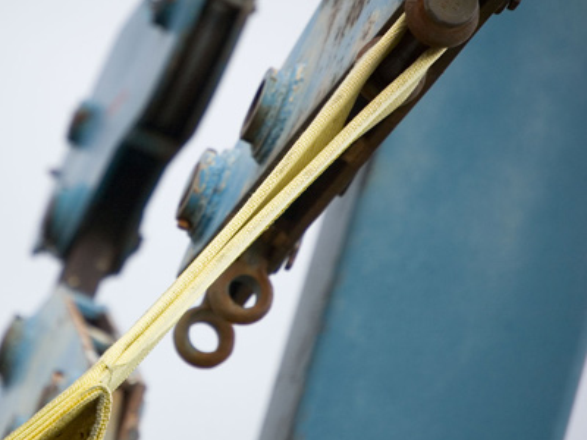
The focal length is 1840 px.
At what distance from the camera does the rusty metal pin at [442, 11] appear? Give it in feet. 5.9 ft
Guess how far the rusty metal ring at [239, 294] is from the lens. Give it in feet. 7.2 ft
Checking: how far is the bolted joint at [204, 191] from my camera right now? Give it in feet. 7.6 ft
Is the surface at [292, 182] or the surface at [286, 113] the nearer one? The surface at [292, 182]
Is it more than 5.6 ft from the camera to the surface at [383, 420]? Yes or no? Yes
